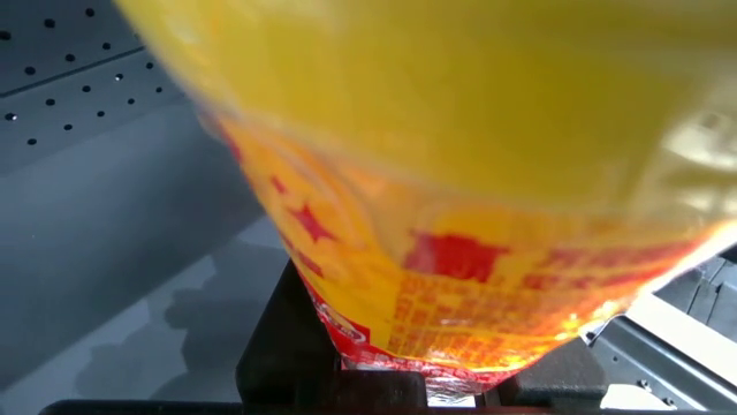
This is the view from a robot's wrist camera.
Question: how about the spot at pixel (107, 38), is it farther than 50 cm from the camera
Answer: No

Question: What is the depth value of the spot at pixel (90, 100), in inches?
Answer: 11.1 in

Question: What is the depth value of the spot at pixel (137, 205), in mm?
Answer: 271 mm

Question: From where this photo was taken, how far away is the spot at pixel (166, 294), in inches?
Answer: 9.5 in

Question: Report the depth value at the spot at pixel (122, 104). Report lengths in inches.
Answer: 11.9 in

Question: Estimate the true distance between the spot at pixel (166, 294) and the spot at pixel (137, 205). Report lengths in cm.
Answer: 7.4 cm

